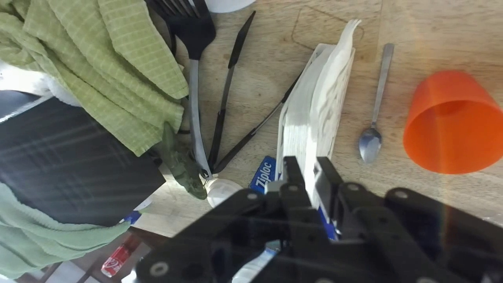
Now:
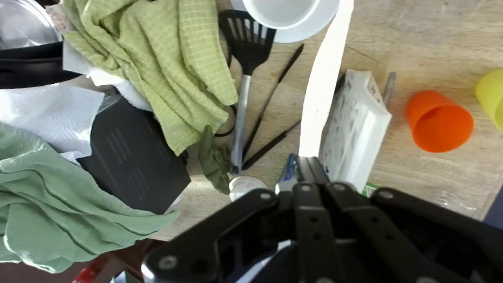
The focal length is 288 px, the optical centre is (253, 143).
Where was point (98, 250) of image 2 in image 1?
[40, 263]
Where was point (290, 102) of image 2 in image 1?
[255, 92]
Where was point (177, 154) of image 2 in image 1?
[138, 154]
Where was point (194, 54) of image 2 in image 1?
[120, 38]
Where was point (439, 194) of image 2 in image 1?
hidden
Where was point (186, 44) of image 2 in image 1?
[108, 26]
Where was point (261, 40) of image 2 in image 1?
[195, 10]
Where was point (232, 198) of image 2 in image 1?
[210, 202]
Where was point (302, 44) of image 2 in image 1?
[254, 12]
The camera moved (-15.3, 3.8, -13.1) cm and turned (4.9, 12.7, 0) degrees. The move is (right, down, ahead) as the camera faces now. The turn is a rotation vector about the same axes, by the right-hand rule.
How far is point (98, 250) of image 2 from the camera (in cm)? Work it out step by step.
In image 1: (40, 263)
Lens distortion: small
Corrected for the turn = (40, 263) rotated by (-4.9, -12.7, 0) degrees = (-96, 326)
Shift in x = -96 - 98 = -194 px
Pixels from centre = -96 - 253 = -349 px
Depth = (focal length × move right - pixels from centre × move ahead) / shift = (288 × (-15.3) - (-349) × (-13.1)) / (-194) = (-4406.4 - 4571.9) / (-194) = -8978.3 / (-194) = 46.3 cm
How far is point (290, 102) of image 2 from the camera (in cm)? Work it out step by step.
In image 1: (255, 92)
Lens distortion: small
Corrected for the turn = (255, 92) rotated by (-4.9, -12.7, 0) degrees = (191, 116)
Shift in x = 191 - 290 = -99 px
Pixels from centre = 191 - 253 = -62 px
Depth = (focal length × move right - pixels from centre × move ahead) / shift = (288 × (-15.3) - (-62) × (-13.1)) / (-99) = (-4406.4 - 812.2) / (-99) = -5218.6 / (-99) = 52.7 cm
